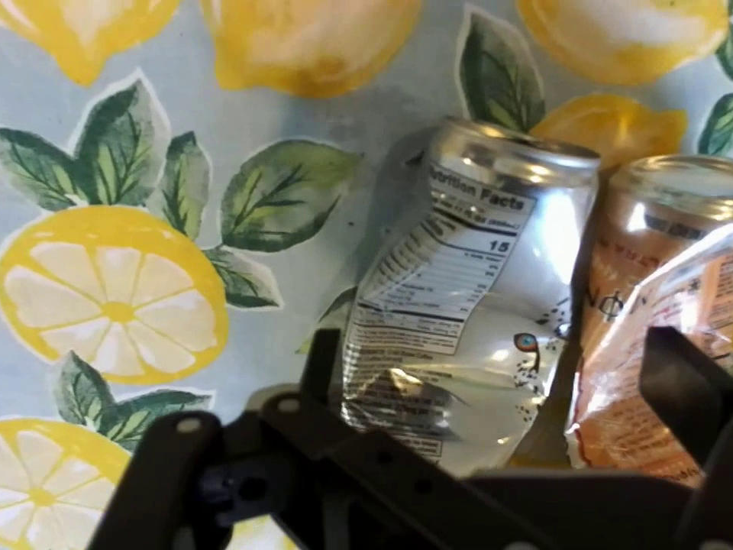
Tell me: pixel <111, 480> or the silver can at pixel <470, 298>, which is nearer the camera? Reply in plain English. For pixel <111, 480> versus the silver can at pixel <470, 298>, closer to the camera is the silver can at pixel <470, 298>.
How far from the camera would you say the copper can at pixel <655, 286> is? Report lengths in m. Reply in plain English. From where the picture was taken, the copper can at pixel <655, 286> is about 0.195 m away.
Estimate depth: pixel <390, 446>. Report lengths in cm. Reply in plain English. Seen from the camera, pixel <390, 446> lies at a depth of 9.4 cm.
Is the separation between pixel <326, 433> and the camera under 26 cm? yes
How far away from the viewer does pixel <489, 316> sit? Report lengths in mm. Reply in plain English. The estimated depth of pixel <489, 316> from the camera is 198 mm.
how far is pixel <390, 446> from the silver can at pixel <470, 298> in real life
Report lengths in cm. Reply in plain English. Straight-line distance, the silver can at pixel <470, 298> to pixel <390, 446>: 10.5 cm.
